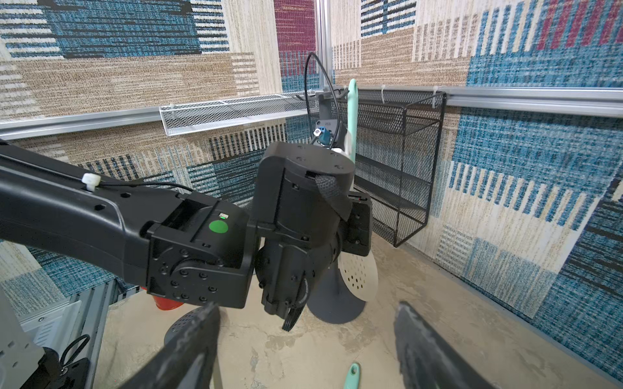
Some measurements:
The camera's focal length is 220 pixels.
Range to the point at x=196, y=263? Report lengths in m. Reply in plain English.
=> The depth is 0.158 meters.
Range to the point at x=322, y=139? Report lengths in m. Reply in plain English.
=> The depth is 0.250 meters.
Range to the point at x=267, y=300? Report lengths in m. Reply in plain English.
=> The depth is 0.183 meters.
